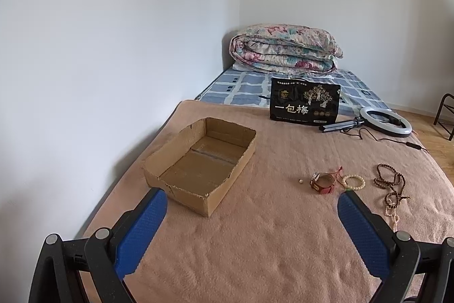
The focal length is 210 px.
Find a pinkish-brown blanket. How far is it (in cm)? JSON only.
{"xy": [274, 257], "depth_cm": 30.6}
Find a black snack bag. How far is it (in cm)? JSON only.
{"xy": [297, 100], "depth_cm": 68.3}
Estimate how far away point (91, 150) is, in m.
0.351
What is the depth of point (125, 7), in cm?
37.0
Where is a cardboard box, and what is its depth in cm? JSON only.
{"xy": [199, 164], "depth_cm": 49.9}
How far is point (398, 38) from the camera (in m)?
1.455
